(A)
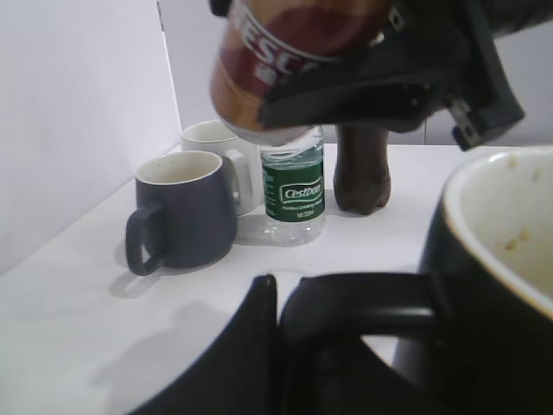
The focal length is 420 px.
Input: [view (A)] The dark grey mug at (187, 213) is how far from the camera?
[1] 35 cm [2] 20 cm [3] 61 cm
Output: [1]
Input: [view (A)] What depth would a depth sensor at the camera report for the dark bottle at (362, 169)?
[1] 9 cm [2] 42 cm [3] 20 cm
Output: [2]
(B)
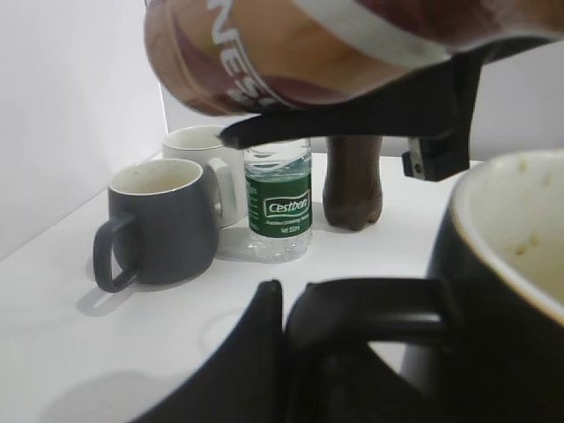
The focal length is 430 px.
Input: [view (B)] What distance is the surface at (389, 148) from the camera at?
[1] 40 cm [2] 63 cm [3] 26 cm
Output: [2]
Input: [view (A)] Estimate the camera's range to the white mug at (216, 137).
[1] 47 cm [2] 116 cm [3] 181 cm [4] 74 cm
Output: [1]
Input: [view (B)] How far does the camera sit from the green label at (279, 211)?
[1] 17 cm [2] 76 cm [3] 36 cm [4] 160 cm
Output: [3]
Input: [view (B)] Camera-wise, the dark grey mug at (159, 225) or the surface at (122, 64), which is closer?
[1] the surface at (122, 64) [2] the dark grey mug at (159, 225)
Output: [2]
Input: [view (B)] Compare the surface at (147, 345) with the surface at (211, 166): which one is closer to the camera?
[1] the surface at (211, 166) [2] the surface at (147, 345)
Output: [2]
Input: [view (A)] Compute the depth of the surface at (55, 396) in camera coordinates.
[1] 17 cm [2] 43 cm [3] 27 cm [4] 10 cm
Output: [3]
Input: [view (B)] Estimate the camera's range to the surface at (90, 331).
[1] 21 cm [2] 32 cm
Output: [2]
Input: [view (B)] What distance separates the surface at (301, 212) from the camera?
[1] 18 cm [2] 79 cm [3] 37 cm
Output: [3]
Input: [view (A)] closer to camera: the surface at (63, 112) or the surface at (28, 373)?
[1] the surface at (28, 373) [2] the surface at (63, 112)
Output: [1]
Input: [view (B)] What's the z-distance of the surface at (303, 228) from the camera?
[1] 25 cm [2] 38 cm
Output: [2]
